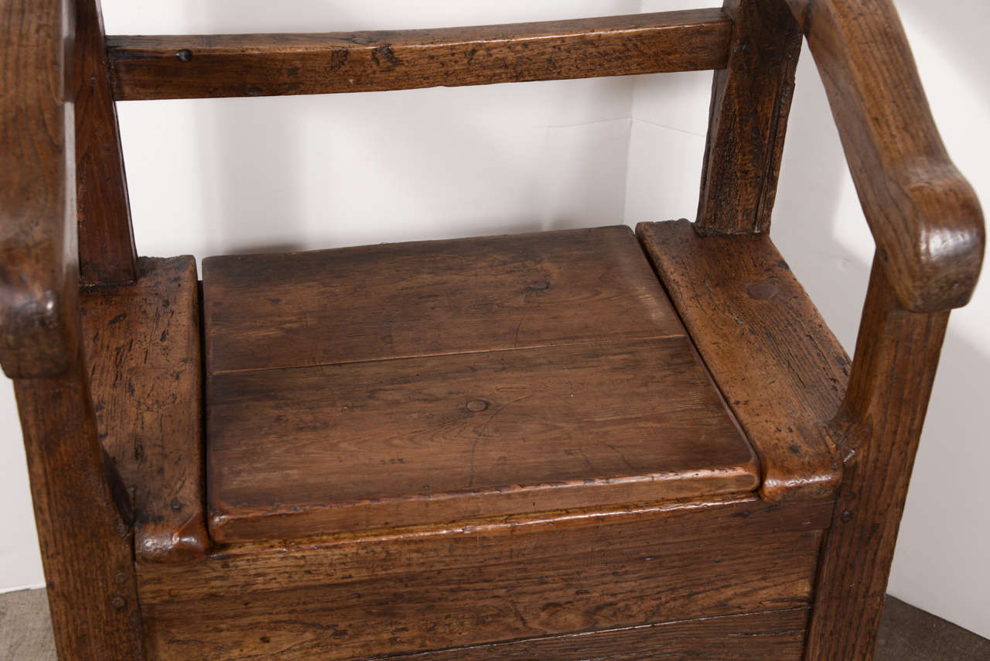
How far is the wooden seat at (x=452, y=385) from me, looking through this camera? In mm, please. 1166 mm
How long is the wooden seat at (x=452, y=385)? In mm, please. 350 mm
